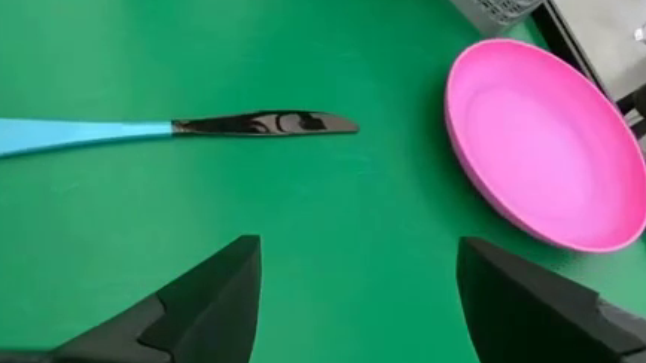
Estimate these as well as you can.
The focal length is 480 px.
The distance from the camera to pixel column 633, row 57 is 230.6 centimetres.
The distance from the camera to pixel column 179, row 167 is 28.2 centimetres.
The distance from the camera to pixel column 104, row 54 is 29.7 centimetres.
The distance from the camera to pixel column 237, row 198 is 28.8 centimetres.
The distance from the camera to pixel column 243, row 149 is 30.4 centimetres.
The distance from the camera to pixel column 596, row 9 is 239.7 centimetres.
